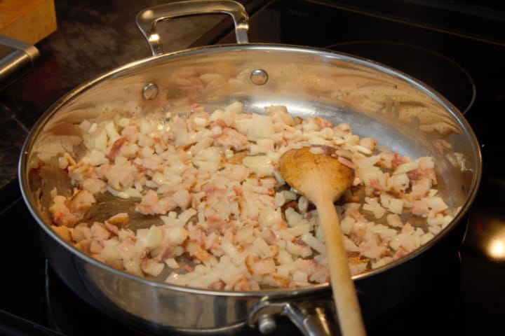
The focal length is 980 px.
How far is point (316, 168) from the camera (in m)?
0.623
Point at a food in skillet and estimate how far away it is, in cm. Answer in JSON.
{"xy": [238, 200], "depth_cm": 63.0}
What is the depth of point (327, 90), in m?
0.709
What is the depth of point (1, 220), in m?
0.615
